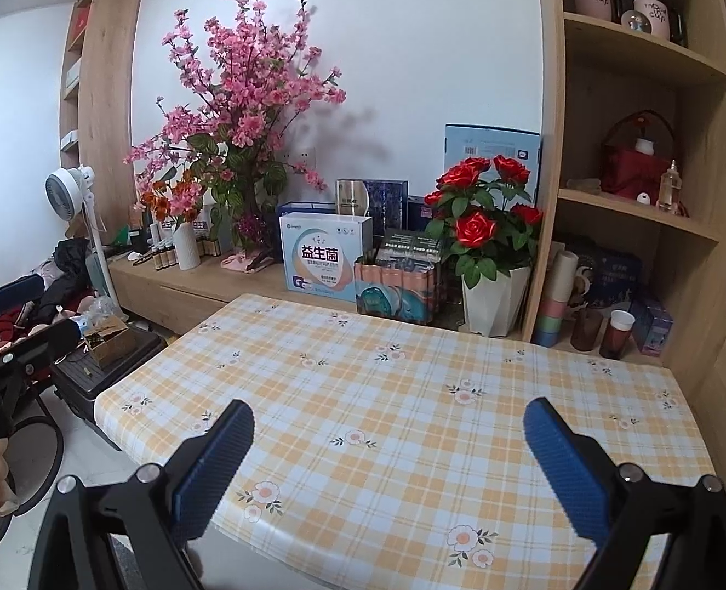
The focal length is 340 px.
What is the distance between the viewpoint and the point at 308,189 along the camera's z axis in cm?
123.0

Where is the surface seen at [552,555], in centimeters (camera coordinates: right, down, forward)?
(22.7, 32.1, 27.3)

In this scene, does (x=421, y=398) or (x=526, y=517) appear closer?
(x=526, y=517)

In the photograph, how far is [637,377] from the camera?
21.65 inches

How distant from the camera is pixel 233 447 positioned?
0.312 ft

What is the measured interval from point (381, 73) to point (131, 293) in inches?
58.53

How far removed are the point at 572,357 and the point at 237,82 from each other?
1148 mm

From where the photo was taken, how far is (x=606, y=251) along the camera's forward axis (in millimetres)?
782

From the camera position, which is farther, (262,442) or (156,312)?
(156,312)

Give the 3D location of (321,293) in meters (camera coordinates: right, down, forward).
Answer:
(-0.125, -0.005, 1.011)

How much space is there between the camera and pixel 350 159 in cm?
111.2

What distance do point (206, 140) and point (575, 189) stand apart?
111.4cm

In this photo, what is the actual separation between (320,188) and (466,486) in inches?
36.37

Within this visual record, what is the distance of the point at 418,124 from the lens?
3.157 feet

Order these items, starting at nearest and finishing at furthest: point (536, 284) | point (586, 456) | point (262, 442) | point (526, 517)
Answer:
point (586, 456), point (526, 517), point (262, 442), point (536, 284)

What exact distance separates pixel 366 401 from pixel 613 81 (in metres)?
1.050

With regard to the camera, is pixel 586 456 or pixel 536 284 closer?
pixel 586 456

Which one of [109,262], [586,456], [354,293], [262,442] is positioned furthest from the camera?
[109,262]

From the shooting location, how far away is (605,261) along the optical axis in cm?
78.1

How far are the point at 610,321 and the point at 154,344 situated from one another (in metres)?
1.503

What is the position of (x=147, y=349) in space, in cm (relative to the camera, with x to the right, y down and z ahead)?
(-83.9, 19.6, 110.0)

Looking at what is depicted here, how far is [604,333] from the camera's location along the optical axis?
67.5cm

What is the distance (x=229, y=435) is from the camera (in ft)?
0.308
